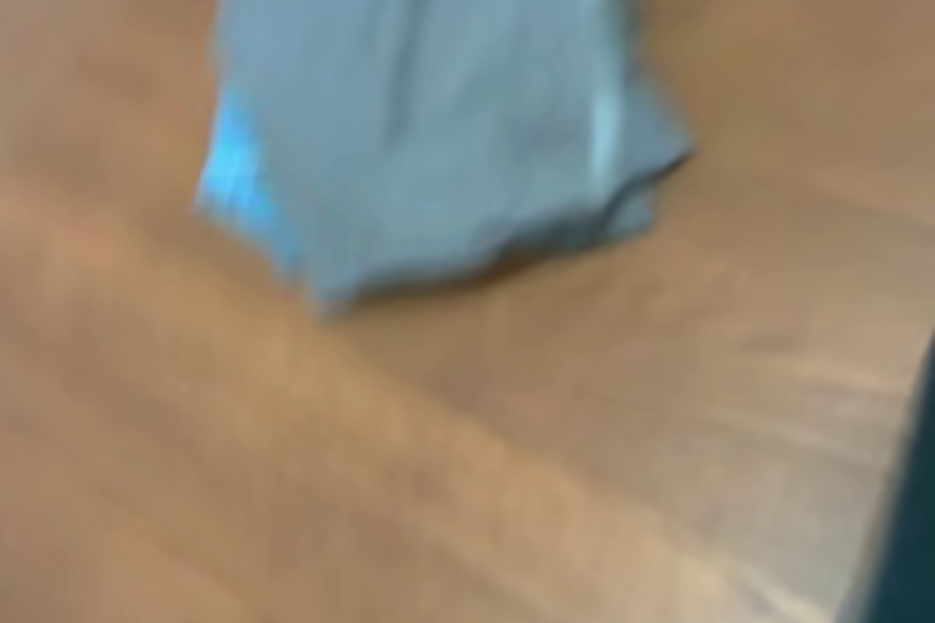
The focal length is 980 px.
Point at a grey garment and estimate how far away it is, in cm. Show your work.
Position in the image: (460, 115)
Opposite edges: (253, 114), (629, 11)
Size in pixels = √((629 − 253)² + (114 − 11)²) = 390 px
Real size ≈ 23.3 cm
Depth = focal length × real size / size in pixels = 980 × 23.3 / 390 = 58.5 cm
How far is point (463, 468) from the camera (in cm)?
56.7
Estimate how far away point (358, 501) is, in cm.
58.2
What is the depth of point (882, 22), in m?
0.582
